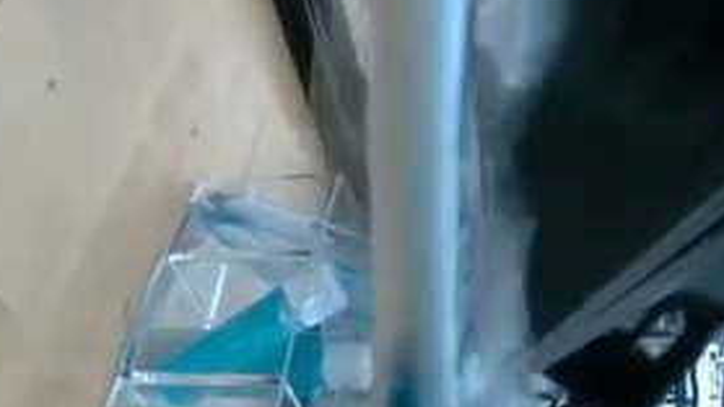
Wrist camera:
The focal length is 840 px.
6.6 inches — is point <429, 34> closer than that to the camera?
yes
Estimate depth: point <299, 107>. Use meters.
0.595 meters
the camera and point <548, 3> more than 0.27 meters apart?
no
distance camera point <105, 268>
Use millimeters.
353 millimeters
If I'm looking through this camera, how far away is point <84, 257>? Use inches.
13.4 inches
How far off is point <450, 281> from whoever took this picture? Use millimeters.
83 millimeters
